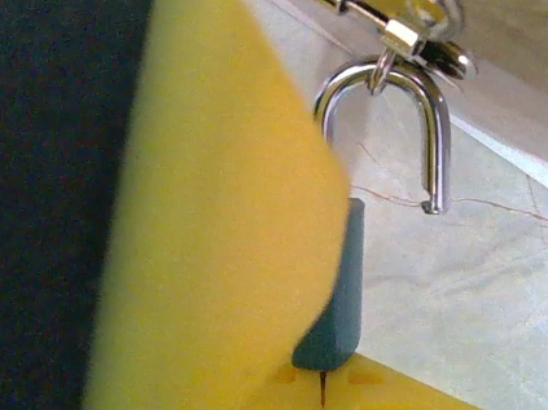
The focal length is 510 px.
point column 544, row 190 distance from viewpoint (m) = 0.11
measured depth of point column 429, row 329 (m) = 0.12
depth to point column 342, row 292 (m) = 0.09
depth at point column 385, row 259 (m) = 0.12
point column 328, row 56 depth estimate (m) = 0.13
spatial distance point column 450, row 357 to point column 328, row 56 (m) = 0.08
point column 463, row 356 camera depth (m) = 0.12
